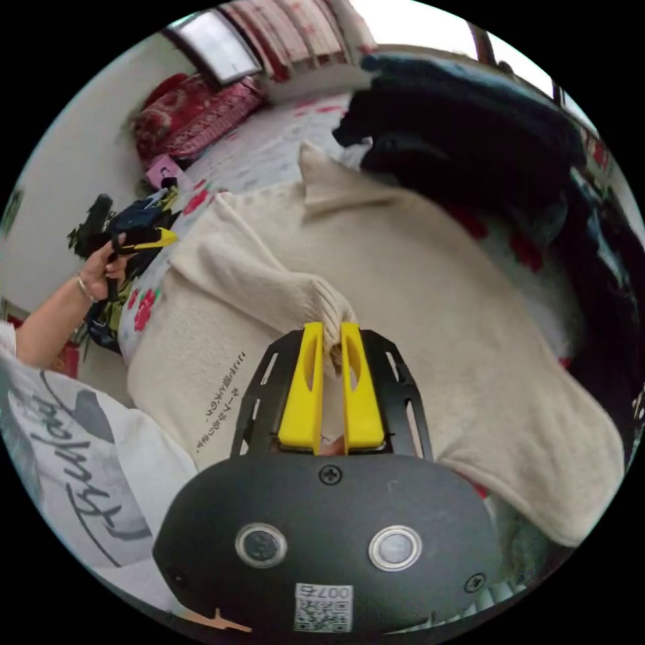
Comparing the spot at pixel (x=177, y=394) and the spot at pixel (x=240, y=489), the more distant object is the spot at pixel (x=177, y=394).
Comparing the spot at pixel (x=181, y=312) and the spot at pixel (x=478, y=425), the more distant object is the spot at pixel (x=181, y=312).
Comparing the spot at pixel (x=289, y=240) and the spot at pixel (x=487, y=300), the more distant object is the spot at pixel (x=289, y=240).
